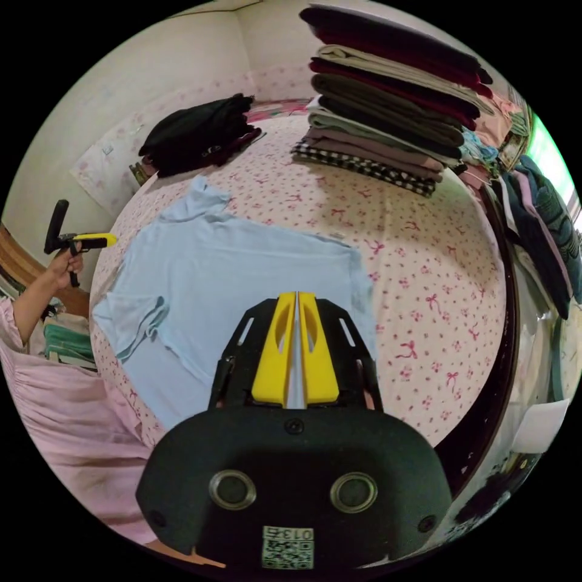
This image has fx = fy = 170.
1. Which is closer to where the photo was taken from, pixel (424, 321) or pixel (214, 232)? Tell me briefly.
Pixel (424, 321), it seems.
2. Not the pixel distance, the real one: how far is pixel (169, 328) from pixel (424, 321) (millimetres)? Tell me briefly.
approx 380 mm
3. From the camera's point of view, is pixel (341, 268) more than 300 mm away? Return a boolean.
false
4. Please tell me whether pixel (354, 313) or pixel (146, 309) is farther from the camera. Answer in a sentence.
That would be pixel (146, 309).
